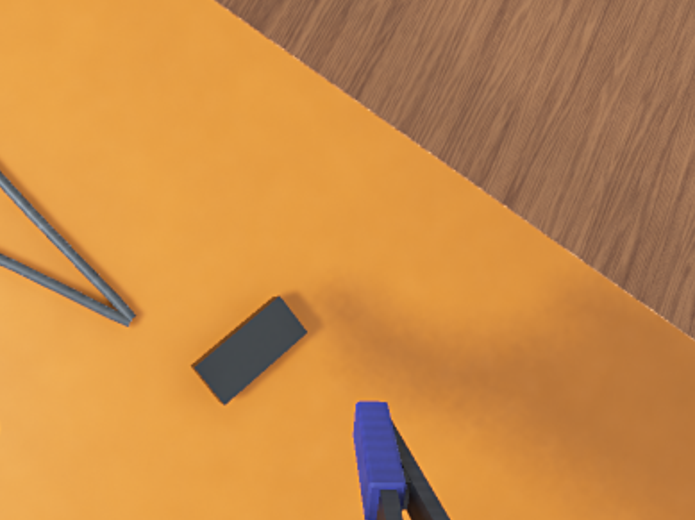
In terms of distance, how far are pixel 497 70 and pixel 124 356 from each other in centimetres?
107.9

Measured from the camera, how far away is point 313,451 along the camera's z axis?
0.754ft

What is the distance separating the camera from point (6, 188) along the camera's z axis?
7.38 inches

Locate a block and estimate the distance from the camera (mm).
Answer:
(249,349), 213 mm

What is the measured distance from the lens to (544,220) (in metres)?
1.145

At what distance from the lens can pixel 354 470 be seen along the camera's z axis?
23.7 cm

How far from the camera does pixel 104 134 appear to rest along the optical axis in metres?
0.208

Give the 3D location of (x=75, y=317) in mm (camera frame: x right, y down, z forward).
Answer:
(-100, 21, 196)

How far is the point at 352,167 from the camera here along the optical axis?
252 millimetres

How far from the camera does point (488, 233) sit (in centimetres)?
27.8

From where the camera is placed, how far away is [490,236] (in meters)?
0.279

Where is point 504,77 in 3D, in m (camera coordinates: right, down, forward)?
(0.294, -0.347, 1.143)
